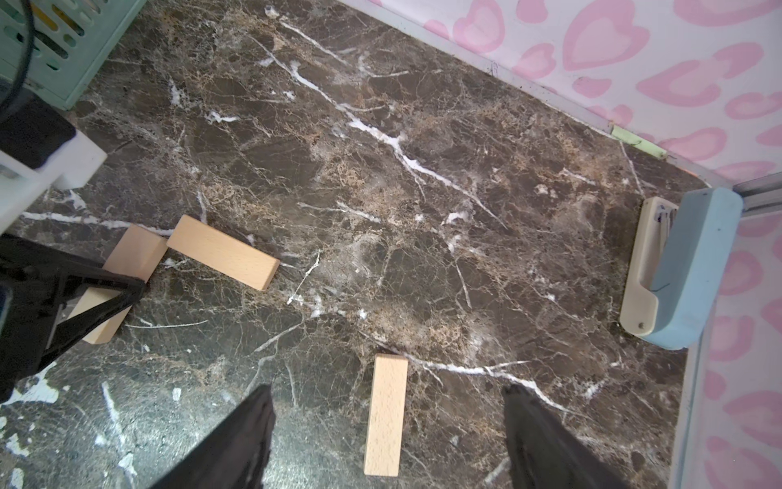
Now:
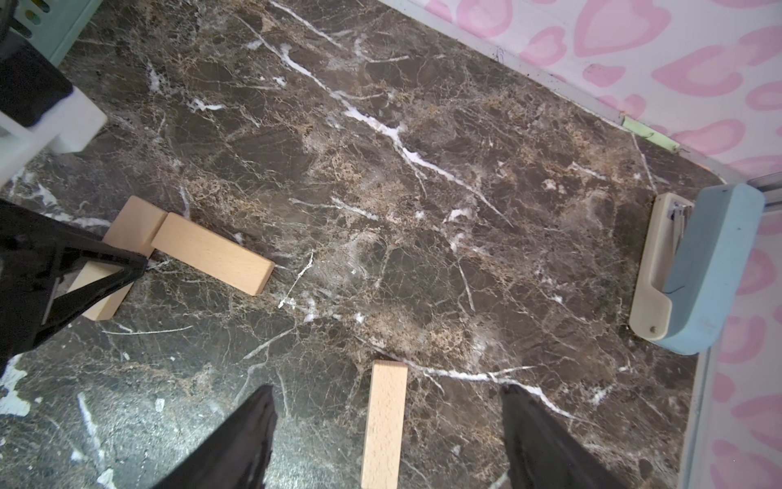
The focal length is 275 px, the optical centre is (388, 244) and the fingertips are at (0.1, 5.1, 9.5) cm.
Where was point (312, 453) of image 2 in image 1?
[318, 442]
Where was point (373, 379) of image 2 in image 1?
[375, 372]
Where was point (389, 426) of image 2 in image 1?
[391, 415]
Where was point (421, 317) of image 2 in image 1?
[421, 313]
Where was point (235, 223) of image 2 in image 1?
[247, 225]
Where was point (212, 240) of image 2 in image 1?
[224, 240]
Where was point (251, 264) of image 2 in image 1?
[258, 262]
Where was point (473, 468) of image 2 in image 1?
[471, 458]
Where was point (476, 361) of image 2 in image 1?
[473, 355]
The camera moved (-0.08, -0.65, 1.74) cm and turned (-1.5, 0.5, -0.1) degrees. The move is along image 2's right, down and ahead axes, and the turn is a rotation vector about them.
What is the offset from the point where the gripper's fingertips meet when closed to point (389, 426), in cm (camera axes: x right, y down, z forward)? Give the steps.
Match in image 1: (391, 415)
Lens distortion: small
Without the rotation = (391, 415) rotated by (1.5, -0.5, 0.1) degrees = (388, 405)
Shift in y = 405 - 426 = -21 px
Pixels from centre = 405 - 244 = 161 px
Depth = (focal length · move down - pixels from centre · move ahead) / shift = (275 · (-0.65) - 161 · 1.74) / (-21) = (-178.75 - 280.14) / (-21) = -458.89 / (-21) = 21.9 cm
Right of the camera ≈ 0.1 cm
Down from the camera ≈ 13.5 cm
Offset = (right, down, depth) - fingertips = (0.1, 13.5, 21.9) - (0.1, 5.1, 9.5) = (0.0, 8.4, 12.4) cm
If I closed now, would that point be between the fingertips? no
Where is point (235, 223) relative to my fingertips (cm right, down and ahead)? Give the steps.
Match in image 1: (247, 225)
Lens distortion: small
Without the rotation = (247, 225) rotated by (1.5, -0.5, 0.1) degrees = (244, 217)
Shift in x = 244 - 235 = 9 px, too small to triangulate
Depth ≈ 24.1 cm
Right of the camera = (x - centre x) · depth / focal length = (235 - 388) · 24.1 / 275 = -13.4 cm
Down from the camera = (y - centre y) · depth / focal length = (223 - 244) · 24.1 / 275 = -1.8 cm
Offset = (right, down, depth) - fingertips = (-13.4, -1.8, 24.1) - (0.1, 5.1, 9.5) = (-13.5, -6.9, 14.6) cm
If I closed now, would that point be between the fingertips? no
